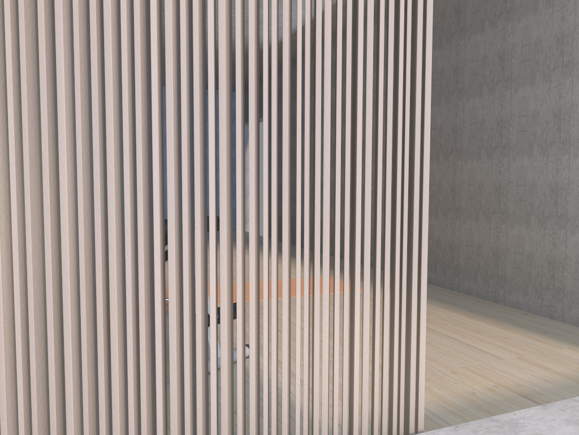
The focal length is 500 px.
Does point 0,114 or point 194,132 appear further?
point 194,132

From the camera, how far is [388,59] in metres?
1.26

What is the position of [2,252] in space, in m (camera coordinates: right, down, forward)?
(-0.55, 0.07, 0.95)

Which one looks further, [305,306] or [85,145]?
[305,306]

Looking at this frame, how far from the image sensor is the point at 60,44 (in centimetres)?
97

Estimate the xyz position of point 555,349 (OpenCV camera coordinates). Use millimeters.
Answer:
(1498, 740, 2824)

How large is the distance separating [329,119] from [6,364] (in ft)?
2.81

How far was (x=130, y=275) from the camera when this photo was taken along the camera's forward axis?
1043mm

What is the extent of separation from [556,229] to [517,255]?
1.28 feet

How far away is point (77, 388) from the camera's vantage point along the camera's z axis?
1031 mm

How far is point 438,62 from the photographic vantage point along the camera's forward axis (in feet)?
14.6

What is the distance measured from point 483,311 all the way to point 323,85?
12.7 feet

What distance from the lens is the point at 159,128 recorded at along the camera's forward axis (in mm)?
1053

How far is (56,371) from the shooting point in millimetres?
1004

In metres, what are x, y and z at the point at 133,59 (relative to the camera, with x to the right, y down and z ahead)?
(-0.33, -0.33, 1.05)

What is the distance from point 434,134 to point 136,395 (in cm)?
398

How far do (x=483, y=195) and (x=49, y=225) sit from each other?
3.64m

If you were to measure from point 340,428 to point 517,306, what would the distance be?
7.73 ft

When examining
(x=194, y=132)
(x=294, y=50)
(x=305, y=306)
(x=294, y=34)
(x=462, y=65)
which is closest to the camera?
(x=194, y=132)

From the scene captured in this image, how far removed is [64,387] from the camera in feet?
3.42

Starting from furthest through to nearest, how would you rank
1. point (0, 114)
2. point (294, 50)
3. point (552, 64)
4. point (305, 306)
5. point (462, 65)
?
point (294, 50), point (462, 65), point (552, 64), point (305, 306), point (0, 114)

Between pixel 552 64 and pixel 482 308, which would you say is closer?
pixel 552 64

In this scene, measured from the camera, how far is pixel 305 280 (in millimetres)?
1206
